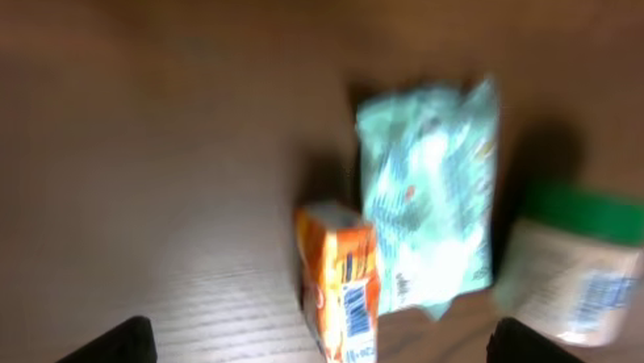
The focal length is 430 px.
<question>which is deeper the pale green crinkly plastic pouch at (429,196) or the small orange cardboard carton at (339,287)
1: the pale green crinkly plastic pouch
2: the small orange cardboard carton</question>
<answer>1</answer>
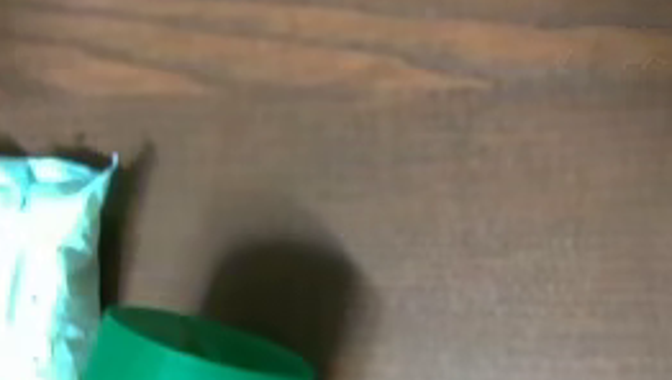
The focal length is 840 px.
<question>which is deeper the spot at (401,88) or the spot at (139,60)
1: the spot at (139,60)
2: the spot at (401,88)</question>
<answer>1</answer>
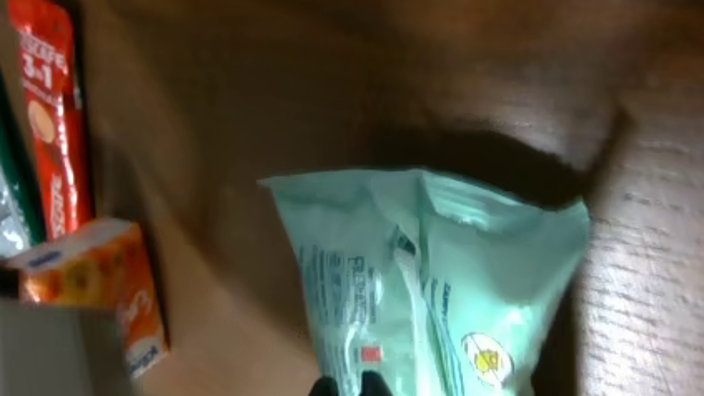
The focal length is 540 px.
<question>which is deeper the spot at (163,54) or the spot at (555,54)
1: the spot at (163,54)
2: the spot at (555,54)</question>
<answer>1</answer>
